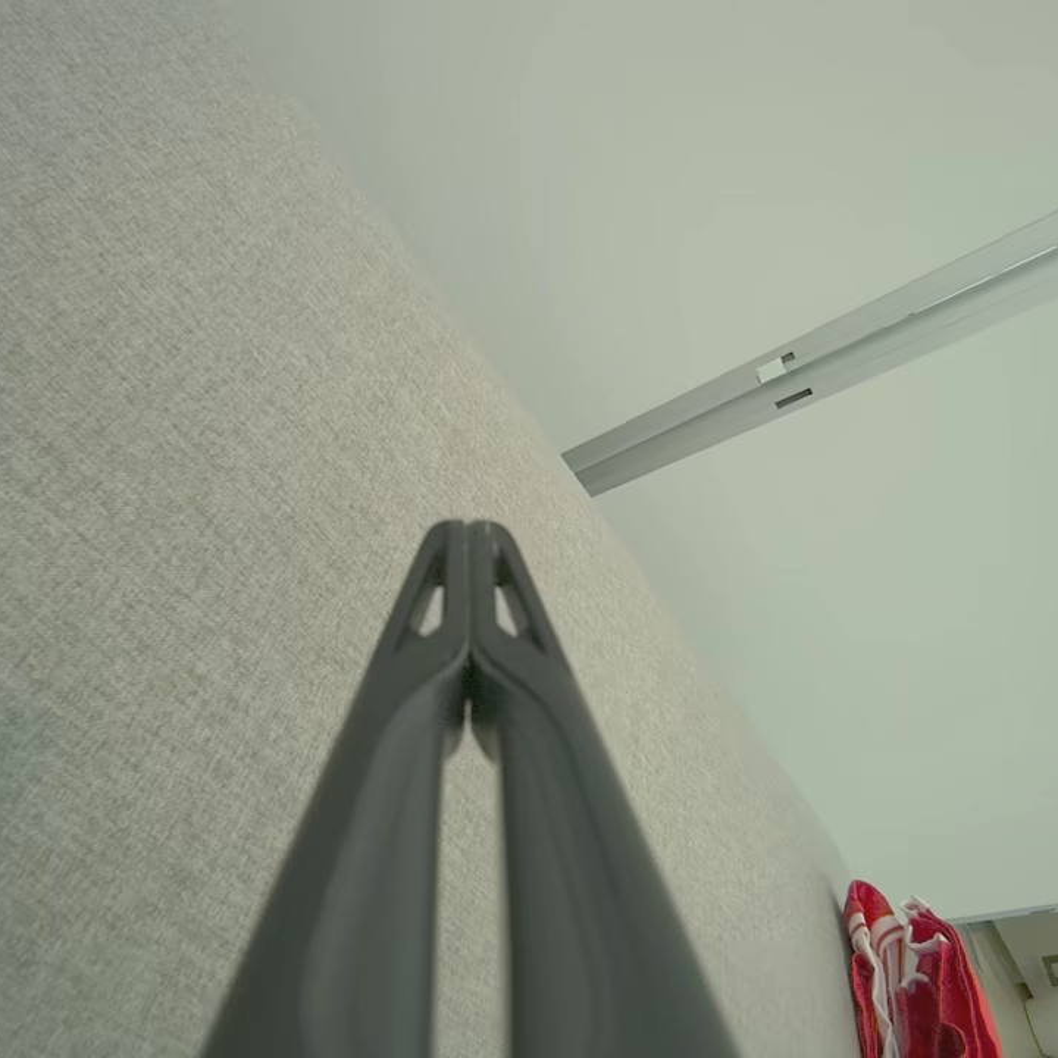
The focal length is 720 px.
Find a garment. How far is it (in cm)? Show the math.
Position in the image: (917, 983)
Endpoints: (851, 979), (969, 963)
Span in pixels = sqrt((969 - 851)^2 + (979 - 963)^2) = 119 px
Physical span: about 7.5 cm
Depth = focal length * physical span / span in pixels = 720 * 7.5 / 119 = 45.4 cm
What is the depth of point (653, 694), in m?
0.388
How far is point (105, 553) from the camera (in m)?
0.166
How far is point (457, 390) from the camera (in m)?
0.353
